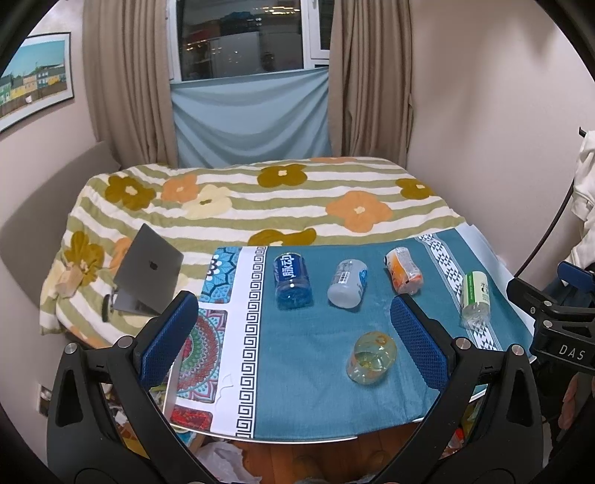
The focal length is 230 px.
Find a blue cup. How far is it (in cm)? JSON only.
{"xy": [292, 281], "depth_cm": 37.2}
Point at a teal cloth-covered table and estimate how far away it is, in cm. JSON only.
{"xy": [305, 391], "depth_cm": 27.6}
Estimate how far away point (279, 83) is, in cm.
129.0
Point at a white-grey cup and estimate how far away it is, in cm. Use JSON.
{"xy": [348, 283], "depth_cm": 36.5}
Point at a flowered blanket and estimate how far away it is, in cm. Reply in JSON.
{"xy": [260, 200], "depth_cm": 101.0}
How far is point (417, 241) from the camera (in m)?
0.525
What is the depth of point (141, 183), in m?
1.088
